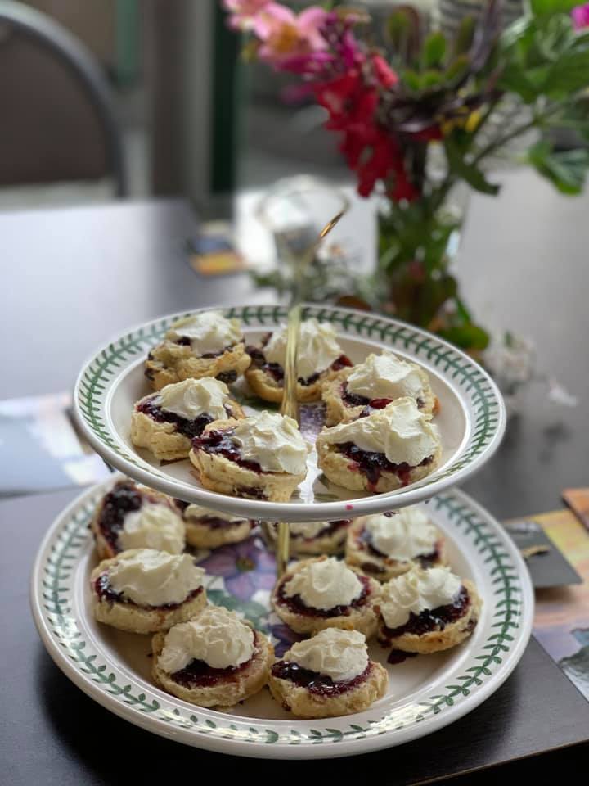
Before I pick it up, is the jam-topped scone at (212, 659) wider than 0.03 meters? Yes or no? yes
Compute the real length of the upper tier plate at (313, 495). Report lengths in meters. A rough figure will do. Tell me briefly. around 0.22 meters
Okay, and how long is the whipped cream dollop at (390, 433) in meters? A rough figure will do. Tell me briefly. Probably 0.06 meters.
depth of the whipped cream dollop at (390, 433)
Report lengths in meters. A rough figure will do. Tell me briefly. Approximately 0.78 meters.
